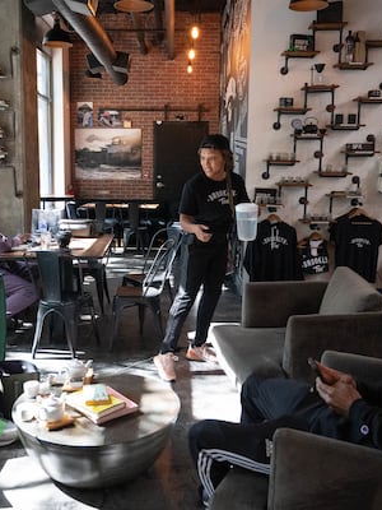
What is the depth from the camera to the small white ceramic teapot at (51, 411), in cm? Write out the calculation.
Edge pixels: (38, 410), (65, 410)
Physical size across the view ≈ 10.9 cm
Size in the image = 65 − 38 = 27 px
Focal length ≈ 590 px
Distance from the camera = focal length × physical size ÷ size in the image = 590 × 10.9 ÷ 27 = 238.2 cm
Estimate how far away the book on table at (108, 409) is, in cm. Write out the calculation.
Edge pixels: (64, 396), (138, 409)
Physical size across the view ≈ 32.7 cm
Size in the image = √((138 − 64)² + (409 − 396)²) = 75 px
Distance from the camera = focal length × physical size ÷ size in the image = 590 × 32.7 ÷ 75 = 257.2 cm
